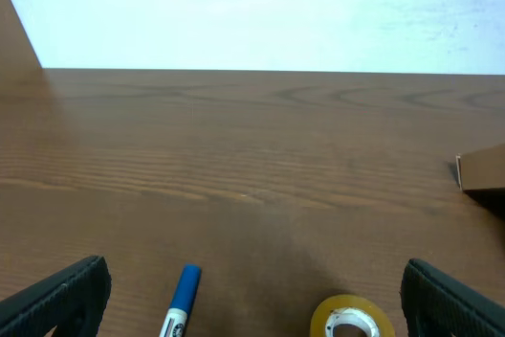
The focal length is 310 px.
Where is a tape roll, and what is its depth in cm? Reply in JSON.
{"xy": [345, 308], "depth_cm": 21.9}
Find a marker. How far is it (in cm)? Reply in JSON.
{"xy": [179, 311], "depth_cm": 22.5}
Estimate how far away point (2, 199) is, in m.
0.347
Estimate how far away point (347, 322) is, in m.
0.217
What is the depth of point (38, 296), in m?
0.069
